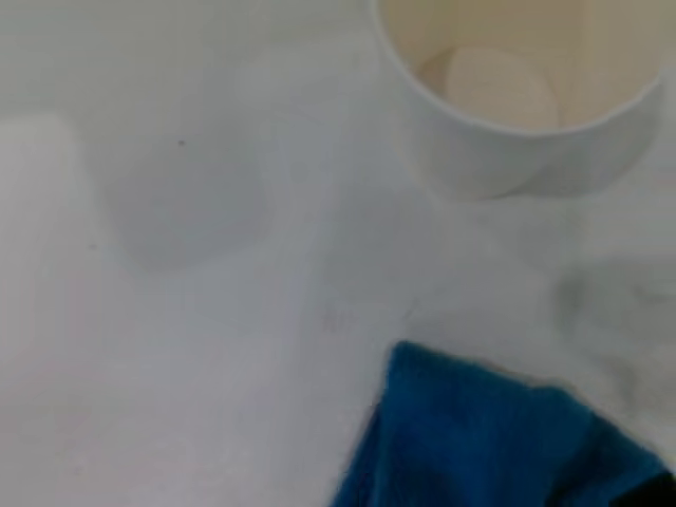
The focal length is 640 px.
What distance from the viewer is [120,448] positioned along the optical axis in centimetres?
20.5

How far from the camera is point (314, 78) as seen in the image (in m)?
0.230

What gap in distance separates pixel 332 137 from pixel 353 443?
10.3cm

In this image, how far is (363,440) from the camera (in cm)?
20.2

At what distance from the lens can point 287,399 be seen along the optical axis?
20.6 cm

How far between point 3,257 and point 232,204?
0.262ft

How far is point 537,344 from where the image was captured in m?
0.206

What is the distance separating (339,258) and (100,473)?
102mm

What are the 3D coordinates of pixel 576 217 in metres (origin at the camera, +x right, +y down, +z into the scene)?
(0.077, -0.013, 0.215)

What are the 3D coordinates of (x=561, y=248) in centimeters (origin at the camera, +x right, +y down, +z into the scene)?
(7.2, -0.2, 21.3)

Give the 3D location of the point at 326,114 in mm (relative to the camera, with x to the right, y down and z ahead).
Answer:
(-6, -50, 227)

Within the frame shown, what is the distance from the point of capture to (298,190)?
0.221m

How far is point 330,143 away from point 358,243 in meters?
0.038

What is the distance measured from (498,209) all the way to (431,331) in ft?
0.155

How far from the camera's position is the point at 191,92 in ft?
0.756

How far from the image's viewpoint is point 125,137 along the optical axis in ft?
0.747

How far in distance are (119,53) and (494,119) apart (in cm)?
13.7

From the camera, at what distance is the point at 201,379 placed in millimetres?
208
